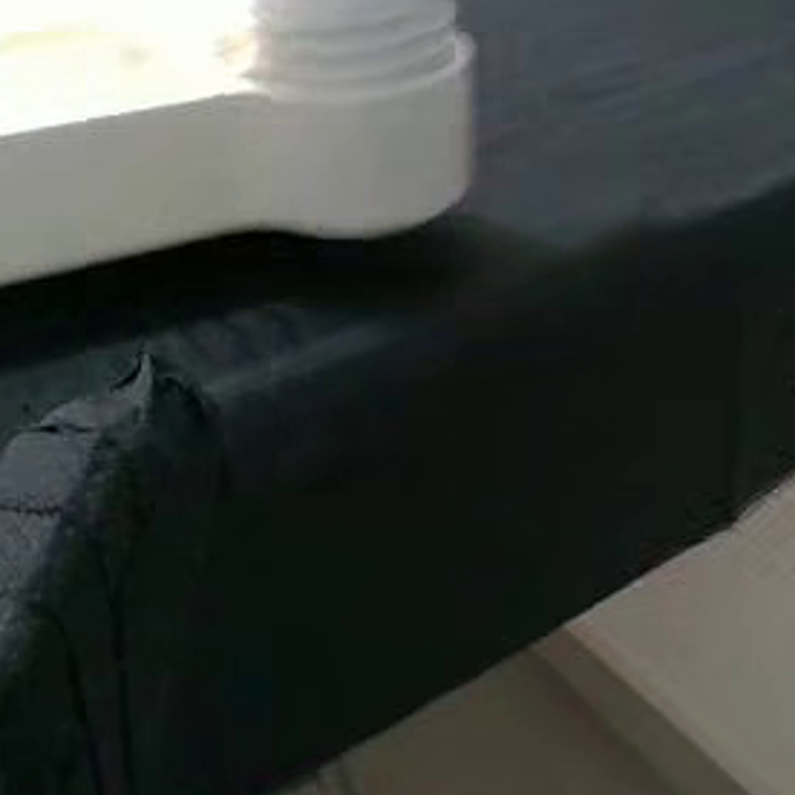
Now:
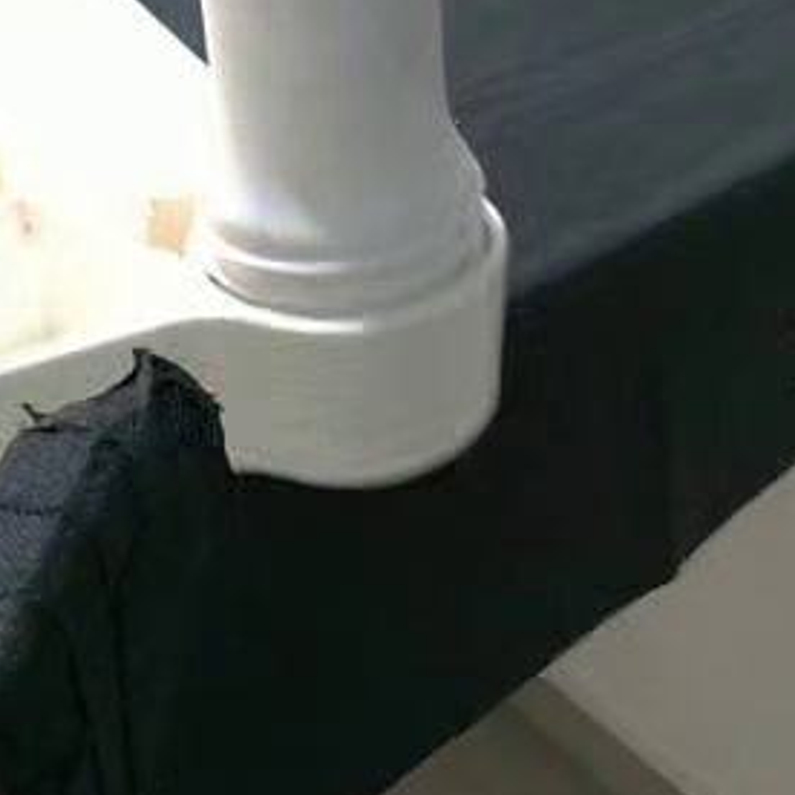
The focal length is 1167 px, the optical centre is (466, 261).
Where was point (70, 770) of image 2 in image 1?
on the gripper
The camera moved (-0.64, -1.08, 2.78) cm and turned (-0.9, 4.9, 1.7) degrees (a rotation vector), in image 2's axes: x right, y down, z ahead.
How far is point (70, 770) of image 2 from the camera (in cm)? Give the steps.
In image 1: it moves with the camera, so can't triangulate
Depth ≈ 7.0 cm
